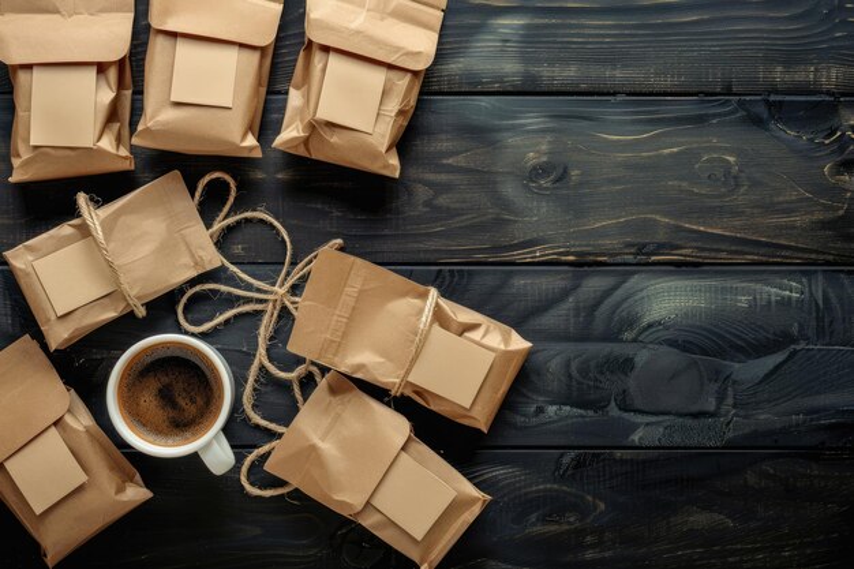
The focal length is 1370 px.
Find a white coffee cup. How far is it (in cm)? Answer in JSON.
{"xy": [205, 442], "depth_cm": 98.7}
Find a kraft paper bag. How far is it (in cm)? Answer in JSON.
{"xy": [405, 340], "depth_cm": 100.4}
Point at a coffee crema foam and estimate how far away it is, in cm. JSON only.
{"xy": [169, 395], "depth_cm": 103.0}
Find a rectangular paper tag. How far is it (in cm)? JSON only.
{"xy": [412, 495], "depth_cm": 100.4}
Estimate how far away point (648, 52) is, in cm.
104.5
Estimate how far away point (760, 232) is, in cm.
105.2
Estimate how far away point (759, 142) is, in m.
1.05
